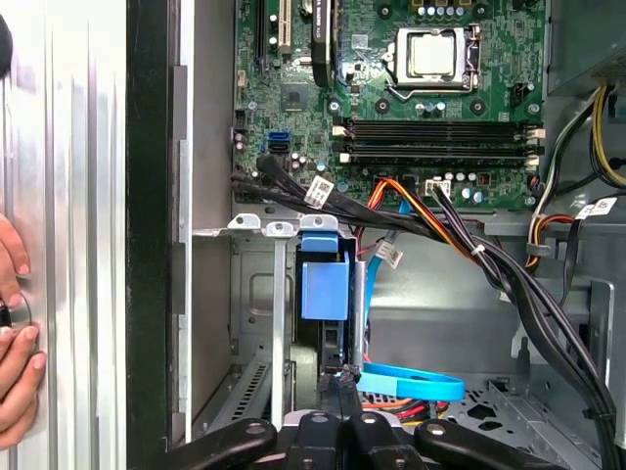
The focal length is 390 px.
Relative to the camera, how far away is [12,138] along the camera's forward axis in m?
0.34

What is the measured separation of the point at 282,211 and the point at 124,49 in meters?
0.18

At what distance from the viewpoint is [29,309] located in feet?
1.16

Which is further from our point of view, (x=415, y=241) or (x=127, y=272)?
(x=415, y=241)

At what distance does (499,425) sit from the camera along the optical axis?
0.26 m

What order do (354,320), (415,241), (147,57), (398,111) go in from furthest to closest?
(415,241)
(398,111)
(354,320)
(147,57)

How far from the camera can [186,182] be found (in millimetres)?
167

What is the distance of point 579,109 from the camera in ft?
1.00

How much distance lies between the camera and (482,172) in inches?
11.91

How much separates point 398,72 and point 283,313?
0.22 m

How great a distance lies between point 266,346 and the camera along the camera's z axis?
1.095ft

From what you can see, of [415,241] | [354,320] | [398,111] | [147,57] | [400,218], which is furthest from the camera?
[415,241]

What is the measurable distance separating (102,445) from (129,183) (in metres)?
0.31

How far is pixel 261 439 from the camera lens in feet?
0.33

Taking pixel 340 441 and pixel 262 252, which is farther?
pixel 262 252

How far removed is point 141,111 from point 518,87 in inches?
10.85

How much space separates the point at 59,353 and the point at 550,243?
426mm

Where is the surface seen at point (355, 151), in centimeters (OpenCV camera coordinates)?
(3.2, -6.8, 29.7)

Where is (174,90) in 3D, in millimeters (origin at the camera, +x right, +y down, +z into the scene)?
(-59, -63, 163)

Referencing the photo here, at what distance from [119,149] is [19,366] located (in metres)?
0.21

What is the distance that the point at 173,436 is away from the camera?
17.1cm

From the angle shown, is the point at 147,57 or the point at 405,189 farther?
the point at 405,189

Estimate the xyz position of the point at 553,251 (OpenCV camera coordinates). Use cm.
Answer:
(17.1, 0.8, 27.3)
